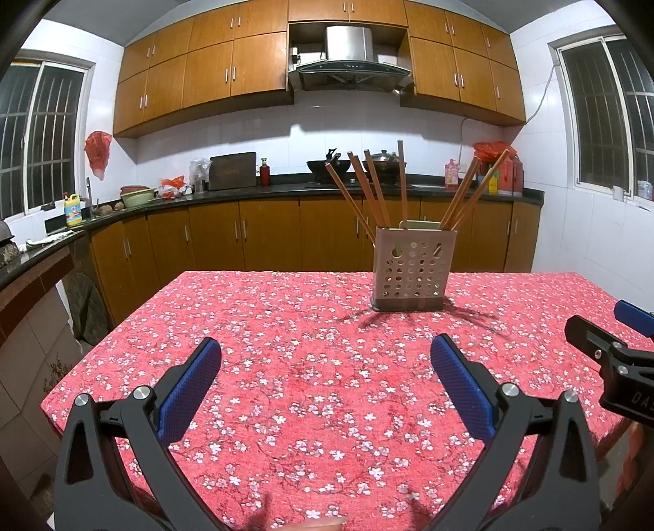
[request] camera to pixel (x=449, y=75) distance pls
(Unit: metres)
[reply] 1.34 m
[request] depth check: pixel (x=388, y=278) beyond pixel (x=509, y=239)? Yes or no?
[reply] no
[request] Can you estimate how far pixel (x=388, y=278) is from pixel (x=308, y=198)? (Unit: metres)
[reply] 1.17 m
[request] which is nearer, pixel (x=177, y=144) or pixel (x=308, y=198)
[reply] pixel (x=308, y=198)
